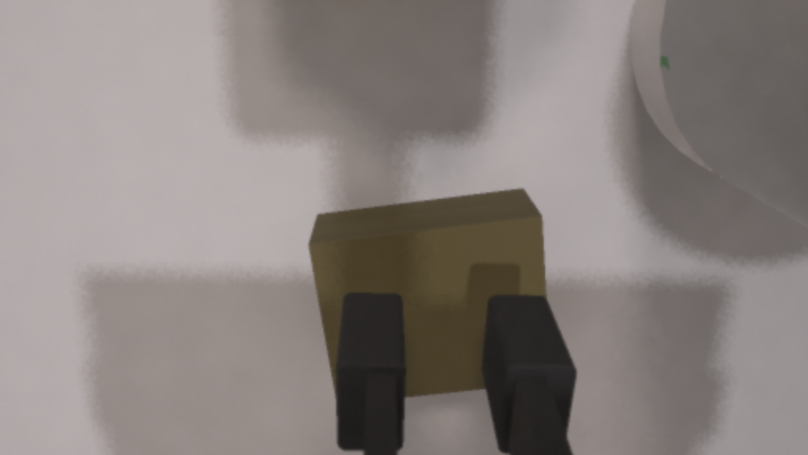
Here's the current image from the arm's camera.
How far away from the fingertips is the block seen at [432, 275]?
1.9 centimeters.
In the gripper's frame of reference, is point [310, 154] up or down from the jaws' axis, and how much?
1.7 centimeters up.
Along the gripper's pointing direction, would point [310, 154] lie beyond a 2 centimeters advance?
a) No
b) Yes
b
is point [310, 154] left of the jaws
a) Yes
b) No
a
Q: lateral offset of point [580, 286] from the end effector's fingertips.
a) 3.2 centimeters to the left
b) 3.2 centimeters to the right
b
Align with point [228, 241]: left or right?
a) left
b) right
a
